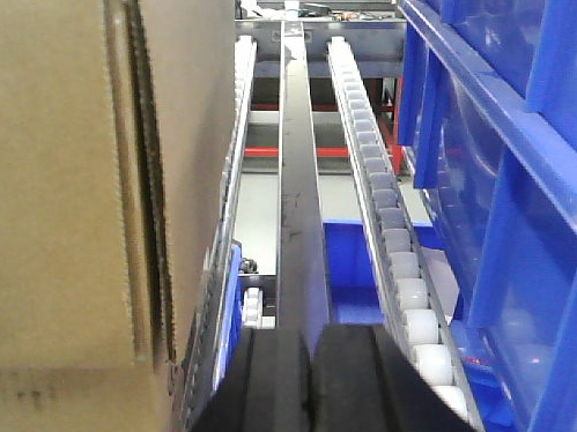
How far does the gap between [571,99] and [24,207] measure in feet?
0.76

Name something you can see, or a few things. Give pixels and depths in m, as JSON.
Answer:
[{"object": "blue bin", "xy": [547, 180], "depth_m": 0.245}]

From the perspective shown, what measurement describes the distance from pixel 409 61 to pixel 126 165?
20.09 inches

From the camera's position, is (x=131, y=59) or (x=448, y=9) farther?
(x=448, y=9)

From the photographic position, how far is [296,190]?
50.1 cm

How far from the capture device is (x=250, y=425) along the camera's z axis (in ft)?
0.27

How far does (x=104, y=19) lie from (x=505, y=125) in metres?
0.22

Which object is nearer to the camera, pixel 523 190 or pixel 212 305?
pixel 523 190

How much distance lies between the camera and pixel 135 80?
0.16 metres

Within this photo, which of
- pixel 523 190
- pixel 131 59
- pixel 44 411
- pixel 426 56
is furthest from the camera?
pixel 426 56

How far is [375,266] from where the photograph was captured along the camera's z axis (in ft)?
1.53

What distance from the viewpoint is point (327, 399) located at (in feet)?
0.28

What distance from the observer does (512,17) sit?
0.34m

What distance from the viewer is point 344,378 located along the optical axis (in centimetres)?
9.2

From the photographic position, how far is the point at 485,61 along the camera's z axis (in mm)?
370

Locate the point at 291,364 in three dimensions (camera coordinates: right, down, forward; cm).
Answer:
(0.1, 2.5, 9.6)

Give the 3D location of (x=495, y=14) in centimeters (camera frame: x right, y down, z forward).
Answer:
(13.4, -13.0, 36.9)

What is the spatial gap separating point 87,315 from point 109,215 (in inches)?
1.34
